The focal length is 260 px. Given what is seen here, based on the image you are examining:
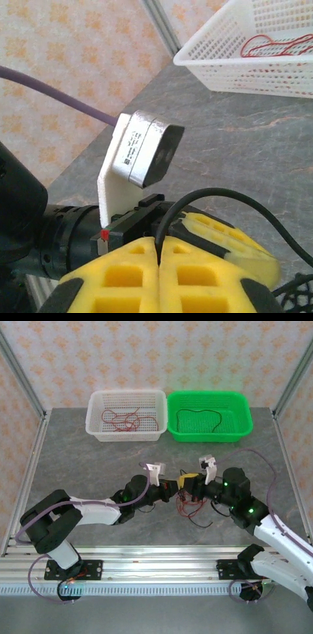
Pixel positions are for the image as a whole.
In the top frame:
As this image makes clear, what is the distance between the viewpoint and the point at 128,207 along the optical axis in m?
0.173

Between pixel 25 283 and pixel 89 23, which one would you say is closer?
pixel 25 283

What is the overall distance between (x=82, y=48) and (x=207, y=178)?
539 mm

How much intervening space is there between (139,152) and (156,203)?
0.057 metres

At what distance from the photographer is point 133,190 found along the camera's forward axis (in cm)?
17.4

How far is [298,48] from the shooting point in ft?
1.633

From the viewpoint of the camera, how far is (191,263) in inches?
2.81

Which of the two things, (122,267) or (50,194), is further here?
(50,194)

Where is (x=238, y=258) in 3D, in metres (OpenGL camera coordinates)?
(0.044, -0.055, -0.136)

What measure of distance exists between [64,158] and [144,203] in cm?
63.5

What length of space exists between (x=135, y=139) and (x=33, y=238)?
0.352ft

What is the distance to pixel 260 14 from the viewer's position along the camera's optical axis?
57.0cm

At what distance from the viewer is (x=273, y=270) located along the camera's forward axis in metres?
0.144

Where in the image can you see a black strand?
(223, 191)

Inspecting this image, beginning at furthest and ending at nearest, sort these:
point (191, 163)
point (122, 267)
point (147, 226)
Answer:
point (191, 163), point (147, 226), point (122, 267)

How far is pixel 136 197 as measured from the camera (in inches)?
7.03

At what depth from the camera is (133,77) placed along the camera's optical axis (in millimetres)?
829

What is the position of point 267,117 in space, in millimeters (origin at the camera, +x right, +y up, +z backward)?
(191, 68, -432)
